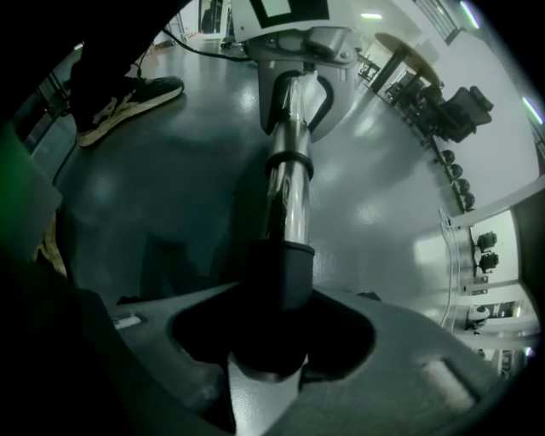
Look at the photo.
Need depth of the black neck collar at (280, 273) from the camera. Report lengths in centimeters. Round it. about 7 cm
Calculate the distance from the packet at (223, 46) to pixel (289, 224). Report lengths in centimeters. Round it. I don't see any packet in this image.
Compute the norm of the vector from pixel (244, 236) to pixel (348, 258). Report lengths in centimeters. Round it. about 15 cm
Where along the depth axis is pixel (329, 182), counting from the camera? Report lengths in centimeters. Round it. about 20 cm
